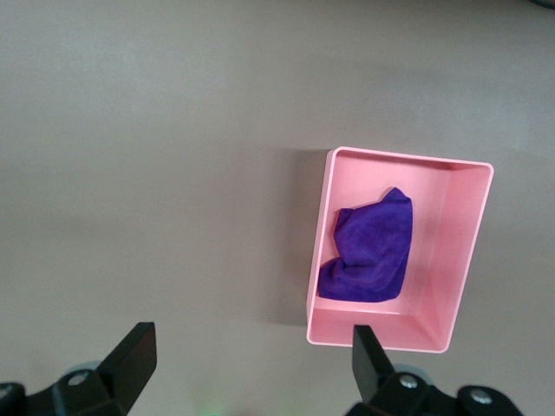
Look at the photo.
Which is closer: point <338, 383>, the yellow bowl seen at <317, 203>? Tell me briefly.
There isn't a yellow bowl in this view.
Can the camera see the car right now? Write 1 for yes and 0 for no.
0
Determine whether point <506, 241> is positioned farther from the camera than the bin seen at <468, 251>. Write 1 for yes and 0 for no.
1
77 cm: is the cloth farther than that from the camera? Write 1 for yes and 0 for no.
0
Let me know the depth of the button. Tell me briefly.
I don't see the button anywhere in the frame.
